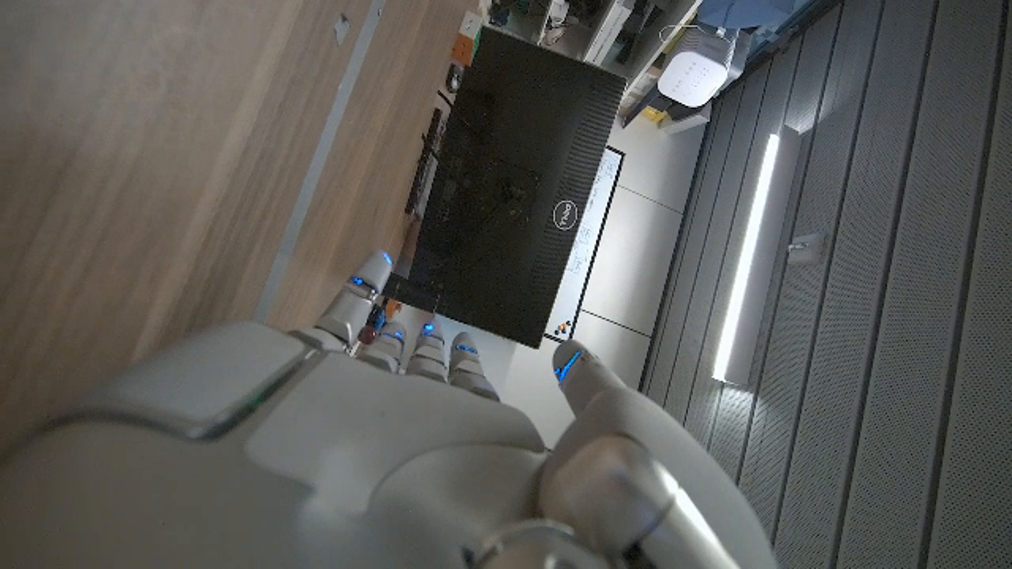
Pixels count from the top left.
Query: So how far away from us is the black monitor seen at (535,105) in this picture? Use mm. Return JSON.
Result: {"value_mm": 778}
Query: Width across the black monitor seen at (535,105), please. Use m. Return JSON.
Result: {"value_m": 0.344}
